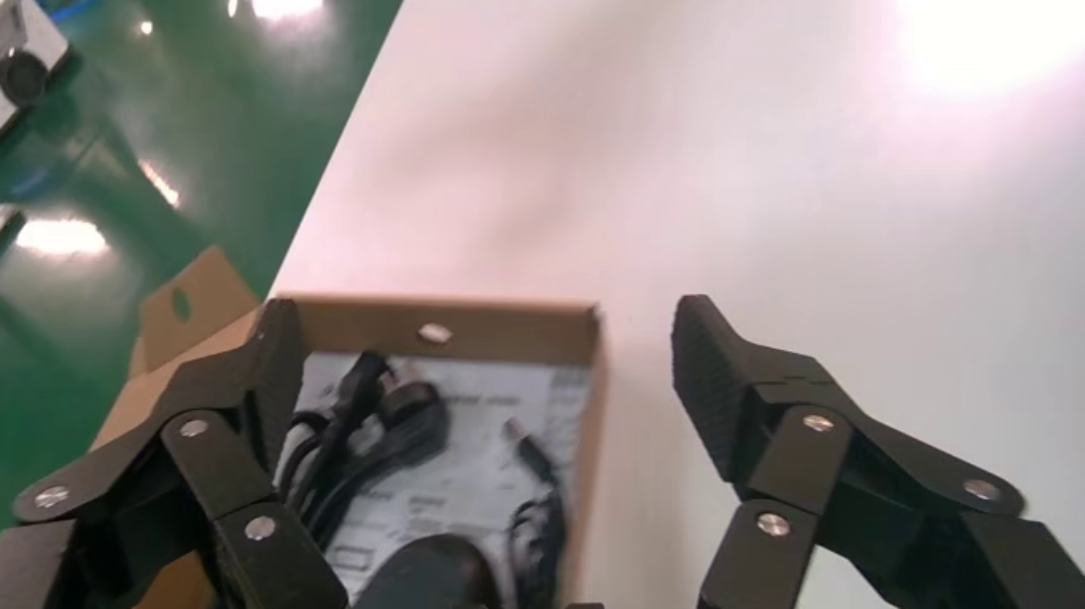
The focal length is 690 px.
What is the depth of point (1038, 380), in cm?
30.0
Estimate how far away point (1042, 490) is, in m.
0.273
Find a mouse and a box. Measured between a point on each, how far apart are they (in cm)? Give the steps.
Mouse: pixel (435, 579), depth ≈ 28.4 cm
Box: pixel (452, 328), depth ≈ 34.9 cm
Offset across the image ≈ 10.1 cm
Depth offset = 34.9 − 28.4 = 6.5 cm
Total distance = √(offset across the image² + depth offset²) = √(10.1² + 6.5²) = 12.0 cm
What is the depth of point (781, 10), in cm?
48.9
